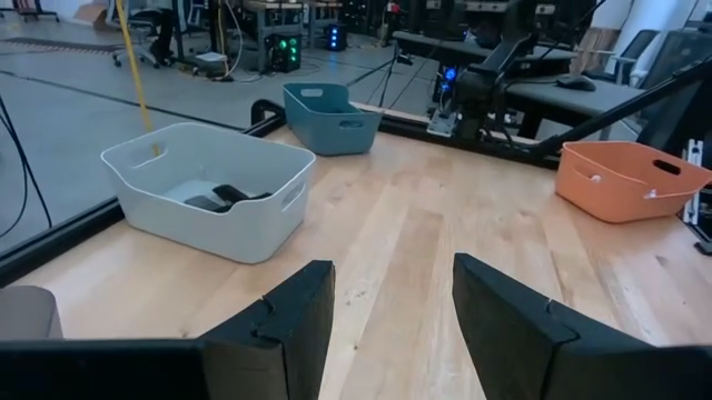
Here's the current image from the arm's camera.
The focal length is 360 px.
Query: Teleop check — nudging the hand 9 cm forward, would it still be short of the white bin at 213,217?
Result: yes
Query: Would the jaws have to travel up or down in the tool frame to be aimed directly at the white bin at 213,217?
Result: down
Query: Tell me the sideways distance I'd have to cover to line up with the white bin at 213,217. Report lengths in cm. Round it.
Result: left 15 cm
